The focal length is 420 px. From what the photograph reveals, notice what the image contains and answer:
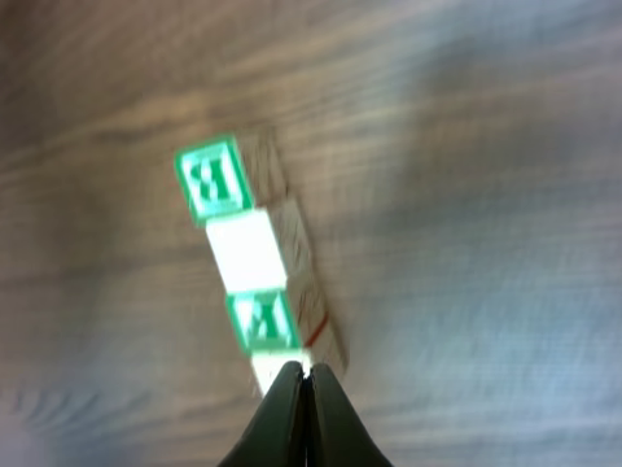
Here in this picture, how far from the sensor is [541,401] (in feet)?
0.569

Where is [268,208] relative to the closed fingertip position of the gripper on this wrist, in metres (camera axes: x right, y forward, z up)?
(-0.015, 0.067, 0.044)

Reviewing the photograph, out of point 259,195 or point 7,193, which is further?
point 7,193

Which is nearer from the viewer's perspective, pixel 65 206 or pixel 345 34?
pixel 345 34

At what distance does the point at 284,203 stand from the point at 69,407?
0.843ft

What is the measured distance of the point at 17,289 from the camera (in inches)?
11.13

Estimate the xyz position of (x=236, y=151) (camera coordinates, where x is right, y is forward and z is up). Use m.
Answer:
(-0.027, 0.152, 0.030)

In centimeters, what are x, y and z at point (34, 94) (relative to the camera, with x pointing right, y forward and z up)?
(-14.8, 22.0, 7.4)

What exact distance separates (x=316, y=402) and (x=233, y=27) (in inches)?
5.95

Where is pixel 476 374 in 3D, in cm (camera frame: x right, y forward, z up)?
(7.1, 18.0, -6.0)

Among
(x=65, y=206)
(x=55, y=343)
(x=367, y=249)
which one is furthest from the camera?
(x=55, y=343)

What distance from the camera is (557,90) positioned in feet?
0.449

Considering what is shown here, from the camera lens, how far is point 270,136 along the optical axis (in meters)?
0.178

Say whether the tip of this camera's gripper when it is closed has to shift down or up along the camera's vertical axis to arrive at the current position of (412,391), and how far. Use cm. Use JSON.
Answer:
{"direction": "down", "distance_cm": 3.8}

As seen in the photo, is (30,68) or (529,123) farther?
(30,68)

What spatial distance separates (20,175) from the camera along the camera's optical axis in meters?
0.244

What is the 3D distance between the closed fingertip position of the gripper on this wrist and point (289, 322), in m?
0.074

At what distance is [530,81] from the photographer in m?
0.139

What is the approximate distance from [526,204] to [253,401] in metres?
0.173

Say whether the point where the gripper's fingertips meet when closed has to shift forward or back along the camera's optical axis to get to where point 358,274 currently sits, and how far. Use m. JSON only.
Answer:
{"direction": "forward", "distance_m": 0.090}

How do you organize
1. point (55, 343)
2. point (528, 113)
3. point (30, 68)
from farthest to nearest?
point (55, 343)
point (30, 68)
point (528, 113)

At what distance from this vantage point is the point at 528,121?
0.468ft

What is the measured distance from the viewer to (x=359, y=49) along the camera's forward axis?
0.154 m

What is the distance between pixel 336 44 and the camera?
0.157 metres

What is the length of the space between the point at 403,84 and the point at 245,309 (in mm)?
107

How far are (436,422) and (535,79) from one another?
0.494 ft

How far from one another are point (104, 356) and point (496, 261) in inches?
9.60
